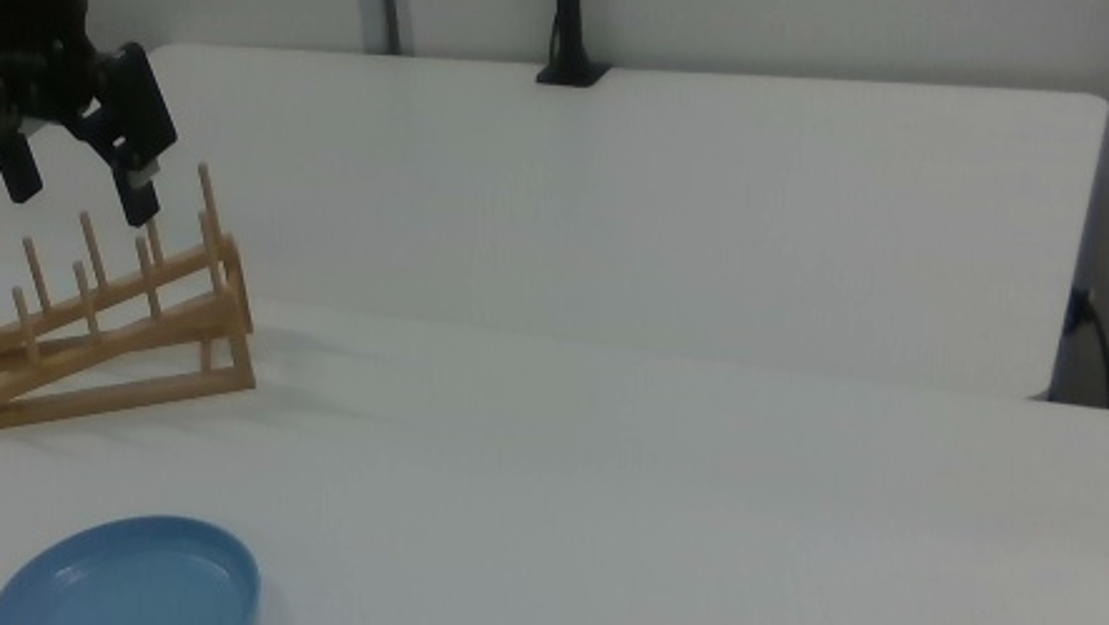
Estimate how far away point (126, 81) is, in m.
0.79
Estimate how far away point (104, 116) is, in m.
0.82
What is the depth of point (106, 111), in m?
0.82
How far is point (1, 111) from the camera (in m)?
0.84
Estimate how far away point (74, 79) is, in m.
0.80
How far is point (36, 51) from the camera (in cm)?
80.5
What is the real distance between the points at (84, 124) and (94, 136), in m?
0.009
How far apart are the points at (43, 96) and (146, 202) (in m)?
0.08
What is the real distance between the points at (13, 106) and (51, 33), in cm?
7.1
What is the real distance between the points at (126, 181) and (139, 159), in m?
0.03
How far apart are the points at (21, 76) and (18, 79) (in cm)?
0.3
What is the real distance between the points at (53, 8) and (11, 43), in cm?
2.8
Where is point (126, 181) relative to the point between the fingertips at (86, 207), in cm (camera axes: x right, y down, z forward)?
3.0, -0.8, -4.7
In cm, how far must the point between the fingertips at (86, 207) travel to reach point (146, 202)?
5.7
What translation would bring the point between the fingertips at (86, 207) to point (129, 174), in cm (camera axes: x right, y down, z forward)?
3.2, -1.2, -5.1
